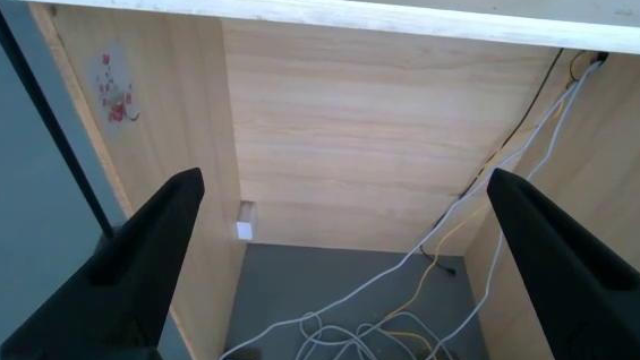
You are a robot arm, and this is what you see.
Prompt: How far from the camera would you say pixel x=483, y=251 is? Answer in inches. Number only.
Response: 44.5

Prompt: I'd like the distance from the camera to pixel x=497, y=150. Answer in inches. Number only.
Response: 37.7

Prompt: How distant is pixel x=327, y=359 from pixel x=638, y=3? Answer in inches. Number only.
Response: 38.5

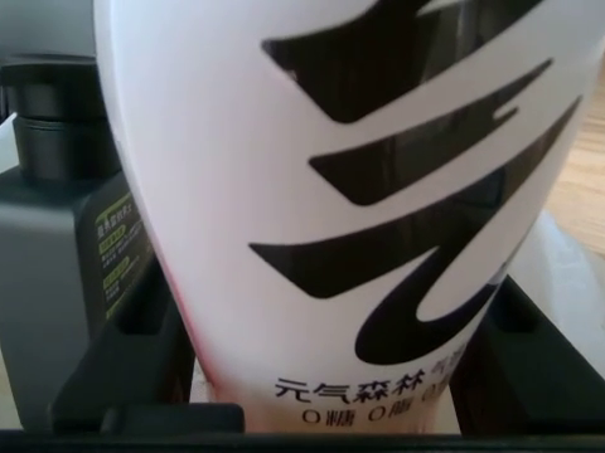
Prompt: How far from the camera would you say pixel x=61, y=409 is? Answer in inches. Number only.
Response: 2.5

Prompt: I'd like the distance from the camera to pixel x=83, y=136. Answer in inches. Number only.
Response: 4.9

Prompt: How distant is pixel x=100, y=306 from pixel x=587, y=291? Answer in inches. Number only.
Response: 7.1

